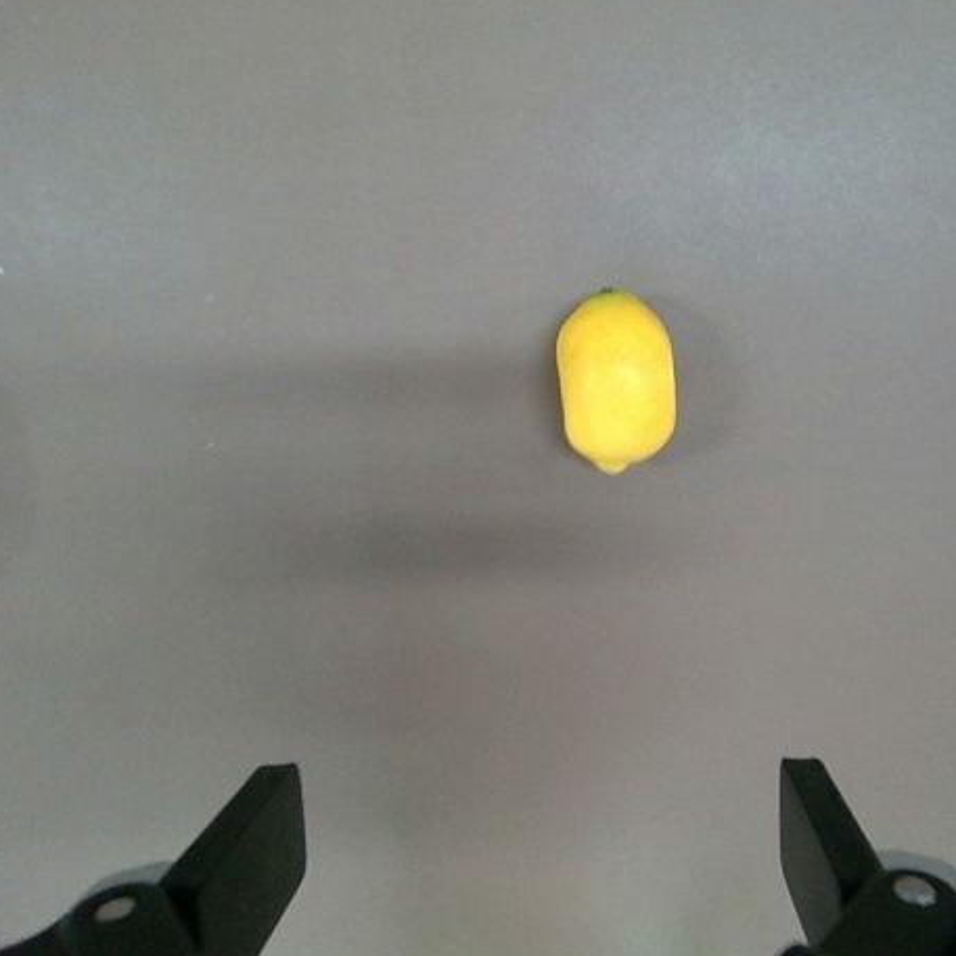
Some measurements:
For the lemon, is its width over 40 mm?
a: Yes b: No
a: Yes
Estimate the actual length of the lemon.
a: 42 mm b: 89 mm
b: 89 mm
